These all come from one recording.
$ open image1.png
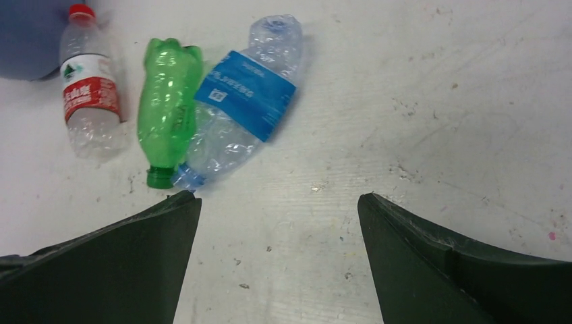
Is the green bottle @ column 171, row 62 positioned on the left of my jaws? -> yes
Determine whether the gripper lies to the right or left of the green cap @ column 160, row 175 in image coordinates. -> right
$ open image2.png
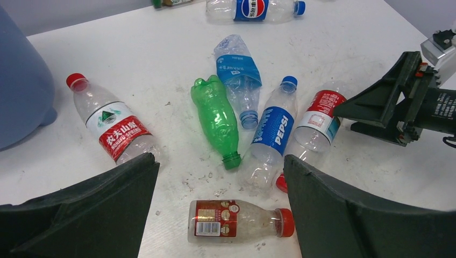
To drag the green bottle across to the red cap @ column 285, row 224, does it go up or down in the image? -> down
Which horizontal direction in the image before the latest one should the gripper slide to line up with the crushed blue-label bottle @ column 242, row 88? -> left
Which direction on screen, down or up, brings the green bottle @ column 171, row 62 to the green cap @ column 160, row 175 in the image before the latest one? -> down
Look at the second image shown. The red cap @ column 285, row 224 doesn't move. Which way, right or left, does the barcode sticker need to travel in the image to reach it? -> right
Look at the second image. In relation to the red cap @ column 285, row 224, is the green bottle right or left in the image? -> left
